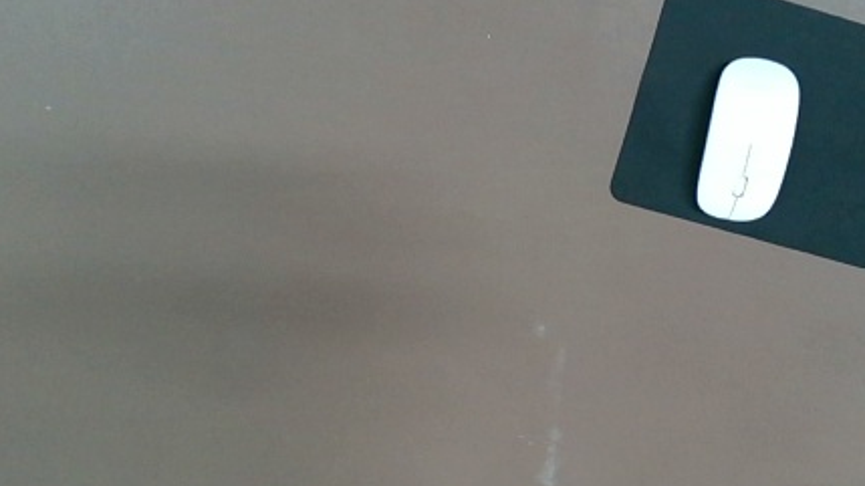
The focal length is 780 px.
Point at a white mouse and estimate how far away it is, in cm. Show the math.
Location: (757, 97)
Edge pixels: (732, 221), (766, 61)
Apparent span = sqrt((766 - 732)^2 + (221 - 61)^2) = 164 px
Physical span ≈ 11.0 cm
Depth = focal length * physical span / apparent span = 780 * 11.0 / 164 = 52.3 cm
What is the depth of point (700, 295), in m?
0.575
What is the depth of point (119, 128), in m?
0.542
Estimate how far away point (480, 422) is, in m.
0.597
